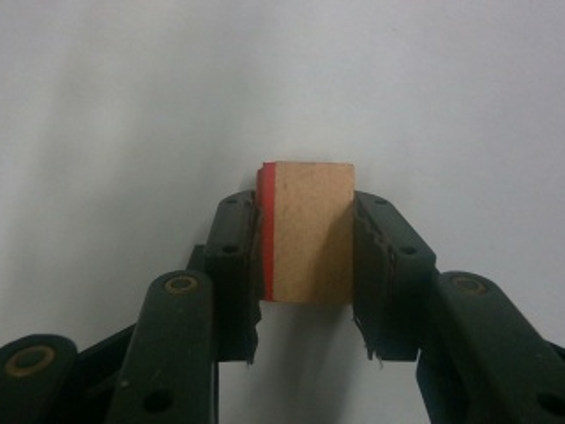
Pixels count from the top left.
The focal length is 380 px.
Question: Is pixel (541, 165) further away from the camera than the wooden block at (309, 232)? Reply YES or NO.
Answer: YES

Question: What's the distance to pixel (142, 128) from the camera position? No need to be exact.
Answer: 113 millimetres

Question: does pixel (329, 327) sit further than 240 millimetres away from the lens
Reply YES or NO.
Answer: NO

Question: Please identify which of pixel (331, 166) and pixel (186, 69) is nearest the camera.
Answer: pixel (331, 166)

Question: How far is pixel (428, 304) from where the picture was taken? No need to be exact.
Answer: 71 millimetres

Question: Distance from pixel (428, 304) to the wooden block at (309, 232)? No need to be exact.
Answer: 28 millimetres

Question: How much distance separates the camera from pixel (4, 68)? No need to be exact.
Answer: 114 millimetres

